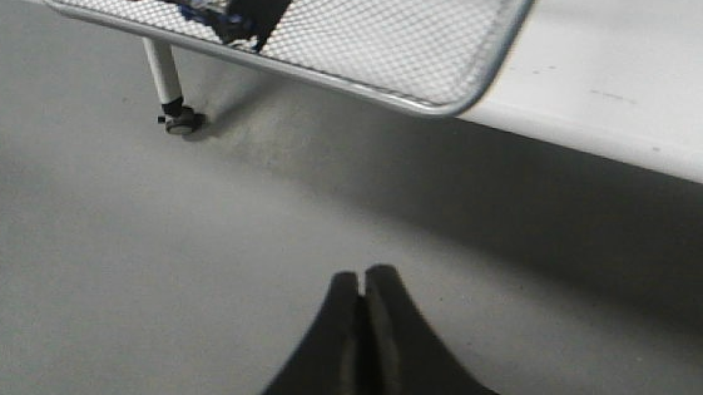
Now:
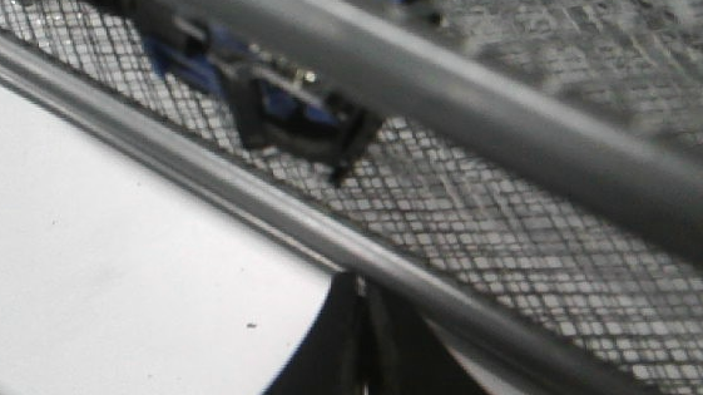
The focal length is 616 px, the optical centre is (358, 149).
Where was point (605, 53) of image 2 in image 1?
out of view
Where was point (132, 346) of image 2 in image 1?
[318, 8]
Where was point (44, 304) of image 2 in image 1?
hidden
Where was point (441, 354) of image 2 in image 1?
on the gripper
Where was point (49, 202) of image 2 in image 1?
out of view
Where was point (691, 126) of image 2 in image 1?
out of view
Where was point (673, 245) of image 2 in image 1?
on the gripper
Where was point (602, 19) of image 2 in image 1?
out of view
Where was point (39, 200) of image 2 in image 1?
out of view
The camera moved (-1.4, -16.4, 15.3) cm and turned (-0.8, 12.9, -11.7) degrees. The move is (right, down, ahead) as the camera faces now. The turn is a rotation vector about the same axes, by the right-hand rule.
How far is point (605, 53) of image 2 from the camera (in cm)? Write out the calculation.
Match in image 1: out of view, so can't triangulate
Depth by eye: about 21.1 cm
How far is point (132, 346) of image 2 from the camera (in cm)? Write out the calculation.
Match in image 1: (318, 8)
Lens distortion: small
Corrected for the turn = (318, 8) rotated by (0.8, -12.9, 11.7) degrees = (207, -26)
Parallax in y = -26 - 346 = -372 px
Pixels from centre = -26 - 149 = -175 px
Depth = (focal length * move down - pixels from centre * move ahead) / parallax = (616 * (-16.4) - (-175) * 15.3) / (-372) = (-10102.4 - (-2677.5)) / (-372) = -7424.9 / (-372) = 20.0 cm
